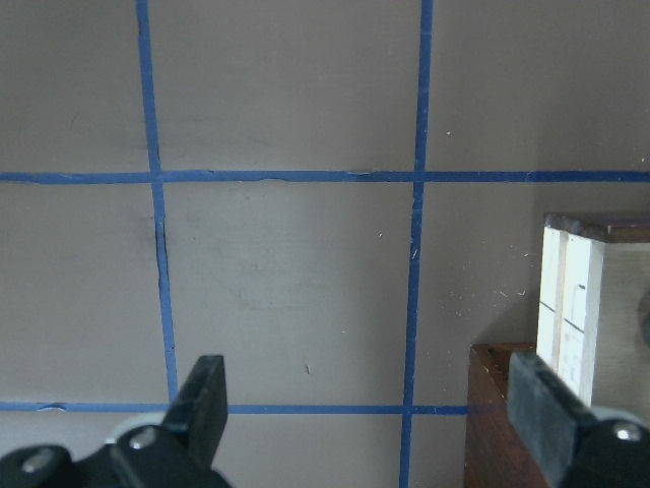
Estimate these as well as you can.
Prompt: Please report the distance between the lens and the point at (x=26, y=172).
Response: Somewhere near 43 cm.

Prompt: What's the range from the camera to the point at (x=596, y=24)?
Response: Estimated at 40 cm.

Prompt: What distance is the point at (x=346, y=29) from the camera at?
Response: The camera is 40 cm from the point at (x=346, y=29).

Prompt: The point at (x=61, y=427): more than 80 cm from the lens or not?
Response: no

